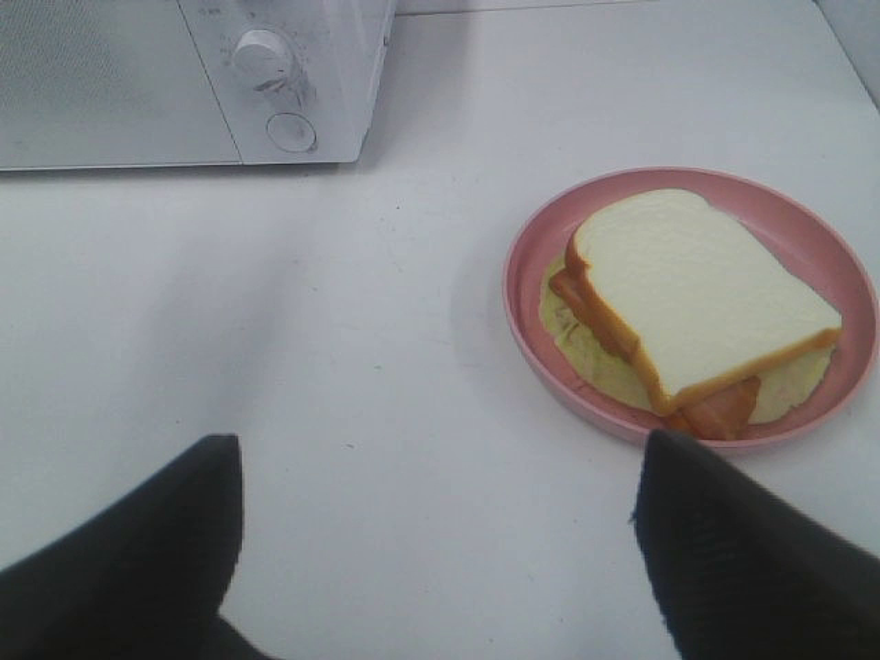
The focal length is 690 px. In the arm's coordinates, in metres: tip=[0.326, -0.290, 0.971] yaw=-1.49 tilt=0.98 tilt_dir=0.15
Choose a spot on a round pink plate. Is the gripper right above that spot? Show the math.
Round pink plate: at (536, 261)
Going straight down, the gripper lands: below the image
Error right in the image ~ 0.047 m
Error up in the image ~ 0.237 m
Image right, in the arm's axes = (cos(yaw), sin(yaw)) = (cos(-1.49), sin(-1.49)) = (0.081, -0.997)
Image up, in the arm's axes = (-sin(yaw), cos(yaw)) = (0.997, 0.081)
Move = error right * image right + error up * image up = 0.047 * (0.081, -0.997) + 0.237 * (0.997, 0.081) = (0.240, -0.028) m
New position = tip + move = (0.326, -0.290) + (0.240, -0.028) = (0.566, -0.318) m
Distance to move = sqrt(0.240**2 + (-0.028)**2) = 0.242 m
Lined up (within 0.02 m)? 0.242 >= 0.02, so no
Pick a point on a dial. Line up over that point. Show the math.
Dial: at (261, 57)
Going straight down, the gripper lands: below the image
Error right in the image ~ -0.123 m
Error up in the image ~ 0.344 m
Image right, in the arm's axes = (cos(yaw), sin(yaw)) = (cos(-1.49), sin(-1.49)) = (0.081, -0.997)
Image up, in the arm's axes = (-sin(yaw), cos(yaw)) = (0.997, 0.081)
Move = error right * image right + error up * image up = -0.123 * (0.081, -0.997) + 0.344 * (0.997, 0.081) = (0.333, 0.150) m
New position = tip + move = (0.326, -0.290) + (0.333, 0.150) = (0.659, -0.140) m
Distance to move = sqrt(0.333**2 + 0.150**2) = 0.365 m
Lined up before moving (within 0.02 m)? 0.365 >= 0.02, so no
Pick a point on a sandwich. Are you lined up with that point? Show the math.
Sandwich: at (693, 296)
Going straight down, the gripper lands: below the image
Error right in the image ~ 0.124 m
Error up in the image ~ 0.175 m
Image right, in the arm's axes = (cos(yaw), sin(yaw)) = (cos(-1.49), sin(-1.49)) = (0.081, -0.997)
Image up, in the arm's axes = (-sin(yaw), cos(yaw)) = (0.997, 0.081)
Move = error right * image right + error up * image up = 0.124 * (0.081, -0.997) + 0.175 * (0.997, 0.081) = (0.185, -0.109) m
New position = tip + move = (0.326, -0.290) + (0.185, -0.109) = (0.511, -0.399) m
Distance to move = sqrt(0.185**2 + (-0.109)**2) = 0.215 m
Lined up (within 0.02 m)? 0.215 >= 0.02, so no
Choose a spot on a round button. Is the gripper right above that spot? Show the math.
Round button: at (290, 132)
Going straight down, the gripper lands: below the image
Error right in the image ~ -0.124 m
Error up in the image ~ 0.356 m
Image right, in the arm's axes = (cos(yaw), sin(yaw)) = (cos(-1.49), sin(-1.49)) = (0.081, -0.997)
Image up, in the arm's axes = (-sin(yaw), cos(yaw)) = (0.997, 0.081)
Move = error right * image right + error up * image up = -0.124 * (0.081, -0.997) + 0.356 * (0.997, 0.081) = (0.345, 0.152) m
New position = tip + move = (0.326, -0.290) + (0.345, 0.152) = (0.671, -0.138) m
Distance to move = sqrt(0.345**2 + 0.152**2) = 0.377 m
Lined up (within 0.02 m)? 0.377 >= 0.02, so no
